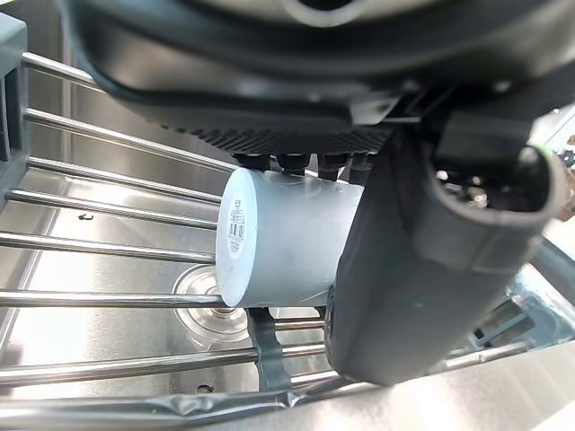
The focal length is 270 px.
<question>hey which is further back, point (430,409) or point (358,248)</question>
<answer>point (430,409)</answer>
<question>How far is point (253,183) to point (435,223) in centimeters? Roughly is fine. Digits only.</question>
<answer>7</answer>
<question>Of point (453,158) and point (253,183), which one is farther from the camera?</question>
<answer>point (253,183)</answer>
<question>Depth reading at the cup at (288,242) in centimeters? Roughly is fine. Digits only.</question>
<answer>10</answer>
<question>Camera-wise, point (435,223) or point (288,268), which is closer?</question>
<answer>point (435,223)</answer>
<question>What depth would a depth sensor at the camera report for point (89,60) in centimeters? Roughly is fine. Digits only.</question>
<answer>5</answer>
